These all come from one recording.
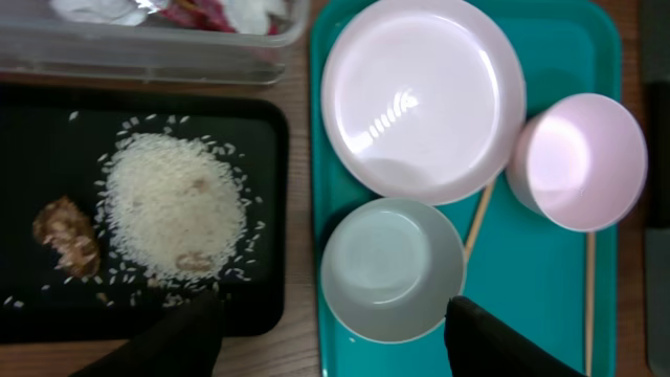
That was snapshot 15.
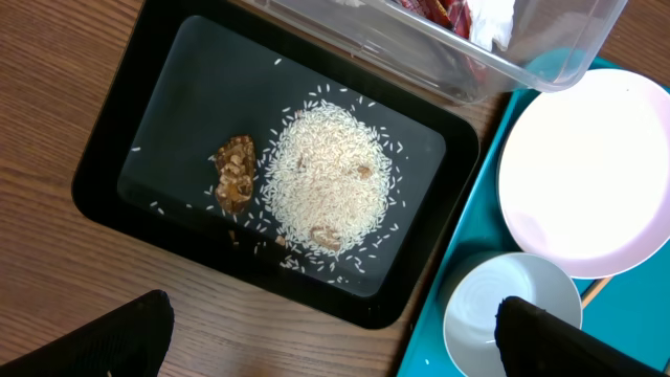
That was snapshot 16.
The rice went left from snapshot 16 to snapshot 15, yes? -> yes
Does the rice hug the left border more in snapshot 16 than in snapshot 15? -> no
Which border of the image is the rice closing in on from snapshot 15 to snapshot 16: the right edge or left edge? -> right edge
